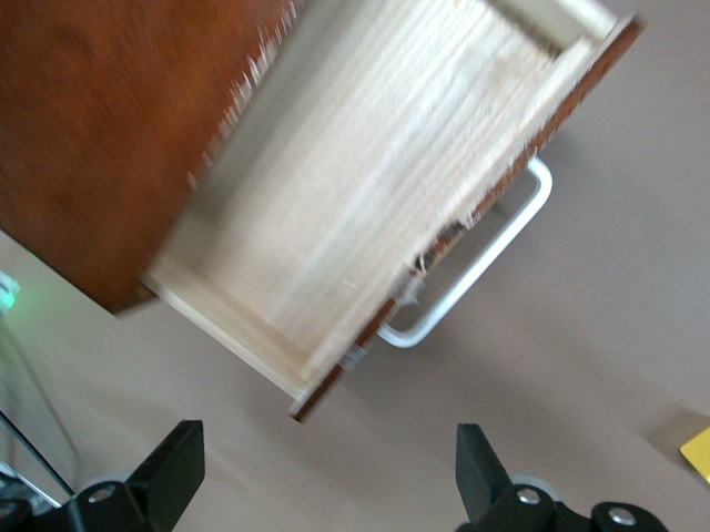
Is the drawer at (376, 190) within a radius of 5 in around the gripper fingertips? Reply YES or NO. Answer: NO
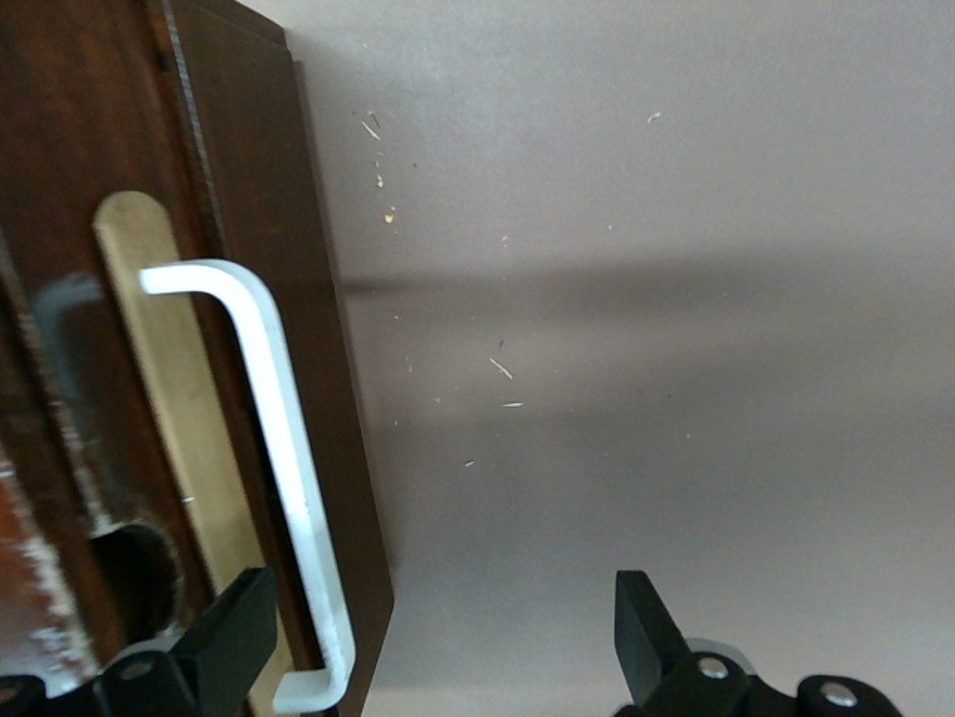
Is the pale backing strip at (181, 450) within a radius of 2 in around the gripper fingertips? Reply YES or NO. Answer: NO
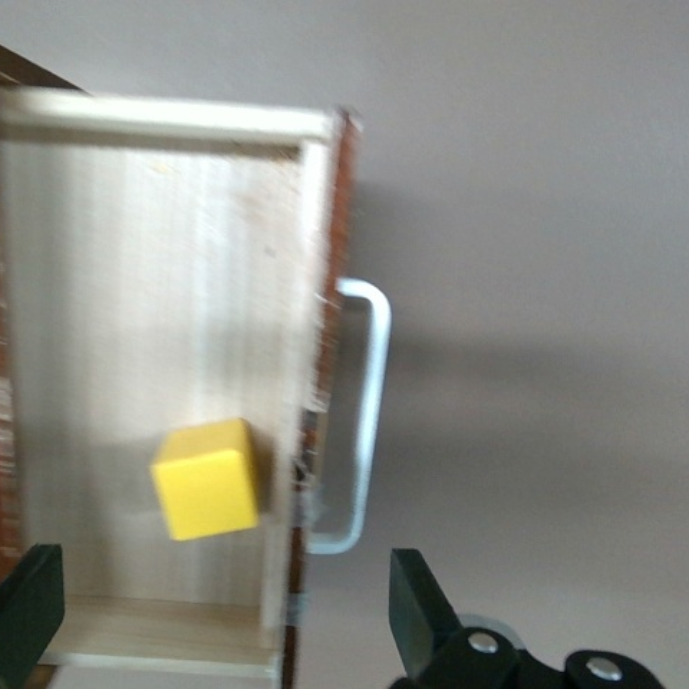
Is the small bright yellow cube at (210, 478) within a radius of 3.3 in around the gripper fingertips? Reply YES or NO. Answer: NO
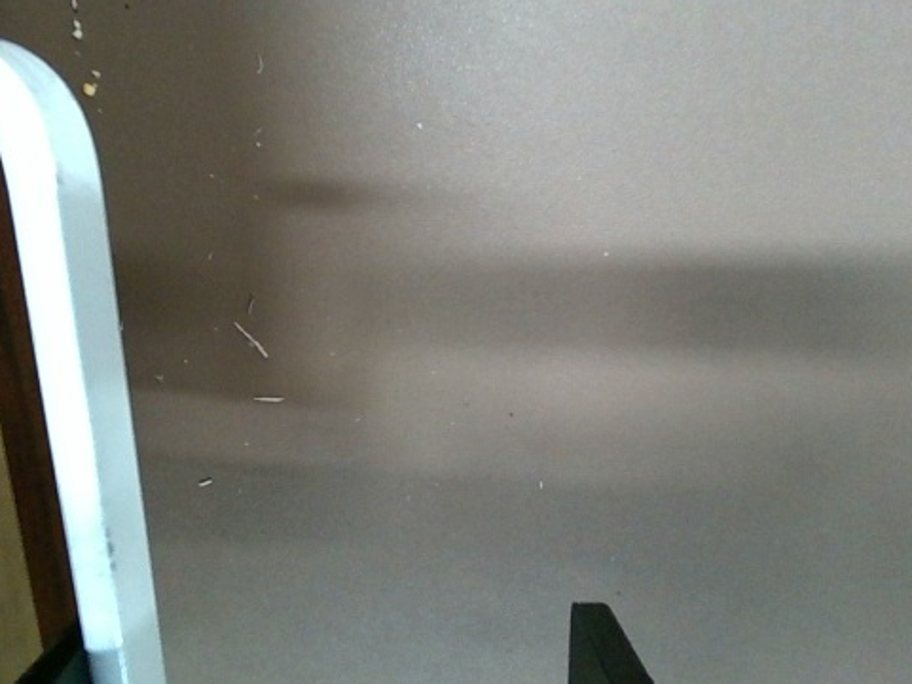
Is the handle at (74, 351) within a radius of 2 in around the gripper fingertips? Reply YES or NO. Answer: NO
